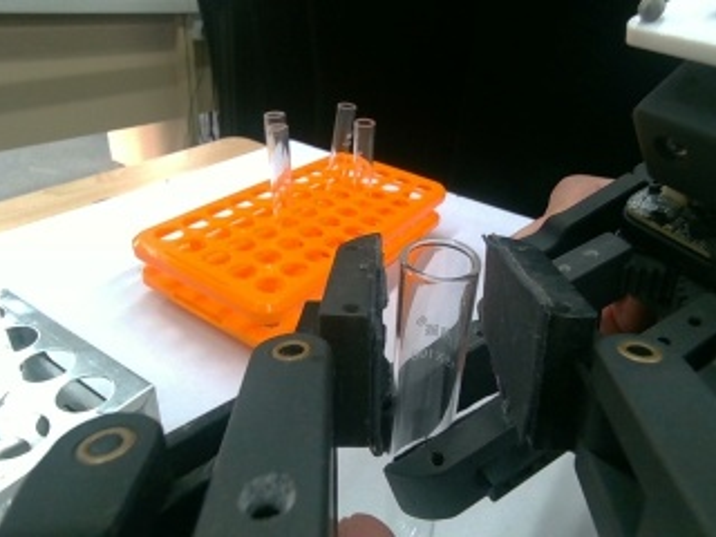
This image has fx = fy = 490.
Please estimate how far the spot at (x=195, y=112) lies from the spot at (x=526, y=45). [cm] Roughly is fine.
That's roughly 123 centimeters.

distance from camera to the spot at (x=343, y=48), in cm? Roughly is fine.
The depth is 129 centimeters.

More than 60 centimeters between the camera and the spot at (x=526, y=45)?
Yes

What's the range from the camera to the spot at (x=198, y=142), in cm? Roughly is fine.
Estimated at 184 centimeters.

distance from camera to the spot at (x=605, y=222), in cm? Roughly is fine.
15 centimeters or so.

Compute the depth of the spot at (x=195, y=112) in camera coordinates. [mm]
I'd estimate 1787 millimeters.

